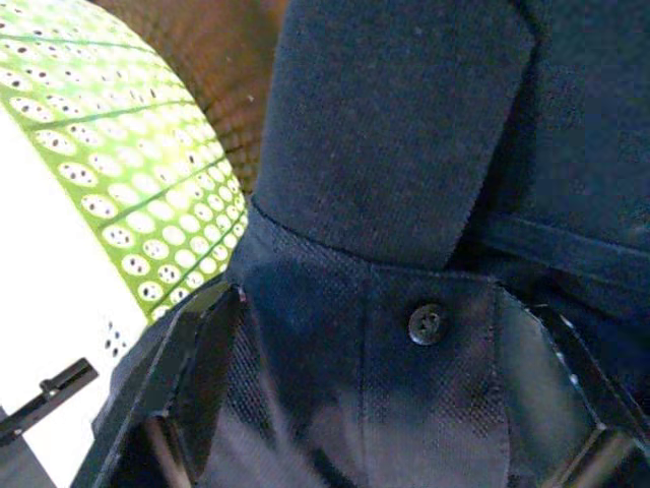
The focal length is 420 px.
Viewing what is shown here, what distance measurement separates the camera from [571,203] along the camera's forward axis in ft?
0.300

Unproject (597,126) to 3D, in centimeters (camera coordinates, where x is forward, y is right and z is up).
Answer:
(8.3, 5.5, 2.4)

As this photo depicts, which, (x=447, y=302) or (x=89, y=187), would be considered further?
(x=89, y=187)

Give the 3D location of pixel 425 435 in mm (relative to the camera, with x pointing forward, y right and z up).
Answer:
(106, 25, -49)

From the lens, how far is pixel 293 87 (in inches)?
3.50

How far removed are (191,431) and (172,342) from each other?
1.6cm

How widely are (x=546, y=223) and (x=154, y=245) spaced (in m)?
0.157

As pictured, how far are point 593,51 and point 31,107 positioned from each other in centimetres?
18.0

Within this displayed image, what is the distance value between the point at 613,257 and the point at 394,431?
2.70 inches

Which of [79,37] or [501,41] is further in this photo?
[79,37]

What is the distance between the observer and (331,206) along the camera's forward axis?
91 mm

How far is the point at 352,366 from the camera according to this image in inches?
4.09

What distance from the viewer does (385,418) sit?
0.353 ft

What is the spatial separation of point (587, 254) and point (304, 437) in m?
0.084

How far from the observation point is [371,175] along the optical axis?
0.087 m

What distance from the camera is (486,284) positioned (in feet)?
0.323

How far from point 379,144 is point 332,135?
0.033ft

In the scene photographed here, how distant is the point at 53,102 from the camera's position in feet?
0.538

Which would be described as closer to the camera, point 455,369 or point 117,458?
point 117,458

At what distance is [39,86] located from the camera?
0.162 metres

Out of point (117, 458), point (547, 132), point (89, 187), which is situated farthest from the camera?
point (89, 187)

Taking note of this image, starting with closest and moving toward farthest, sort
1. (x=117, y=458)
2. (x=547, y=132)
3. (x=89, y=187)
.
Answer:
(x=117, y=458) → (x=547, y=132) → (x=89, y=187)

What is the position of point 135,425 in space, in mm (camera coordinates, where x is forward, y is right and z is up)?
(65, -30, -28)
